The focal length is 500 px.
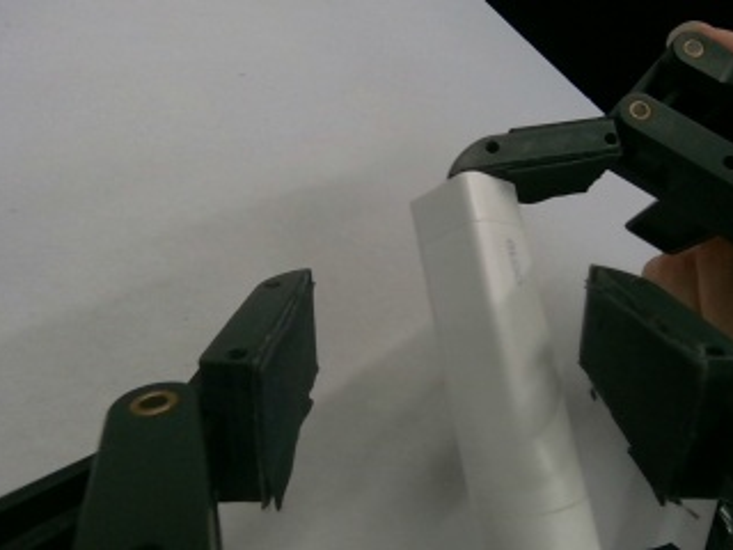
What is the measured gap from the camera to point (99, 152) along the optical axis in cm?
18.3

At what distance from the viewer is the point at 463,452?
10.4 centimetres

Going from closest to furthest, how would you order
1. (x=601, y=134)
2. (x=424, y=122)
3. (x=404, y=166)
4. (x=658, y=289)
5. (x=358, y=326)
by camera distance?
(x=658, y=289) → (x=601, y=134) → (x=358, y=326) → (x=404, y=166) → (x=424, y=122)

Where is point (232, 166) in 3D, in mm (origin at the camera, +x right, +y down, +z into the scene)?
(-54, -44, 206)

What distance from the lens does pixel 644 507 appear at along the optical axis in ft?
0.618

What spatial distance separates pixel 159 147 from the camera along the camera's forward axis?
196 millimetres

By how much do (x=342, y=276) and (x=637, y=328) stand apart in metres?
0.131

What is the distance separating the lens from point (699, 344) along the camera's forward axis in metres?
0.066

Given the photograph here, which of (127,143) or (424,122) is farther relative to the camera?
(424,122)

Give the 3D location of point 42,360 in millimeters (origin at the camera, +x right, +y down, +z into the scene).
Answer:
(-85, 23, 136)

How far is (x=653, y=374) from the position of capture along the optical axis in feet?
0.245

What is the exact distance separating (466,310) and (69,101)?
6.77 inches

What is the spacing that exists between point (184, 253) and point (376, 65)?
195 millimetres

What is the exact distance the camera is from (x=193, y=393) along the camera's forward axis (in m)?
0.070

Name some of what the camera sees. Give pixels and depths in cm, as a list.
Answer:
- white tube [502,344]: 10.0 cm

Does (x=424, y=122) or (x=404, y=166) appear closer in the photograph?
(x=404, y=166)

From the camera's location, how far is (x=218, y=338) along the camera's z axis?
7.5cm

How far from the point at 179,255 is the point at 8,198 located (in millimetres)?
52
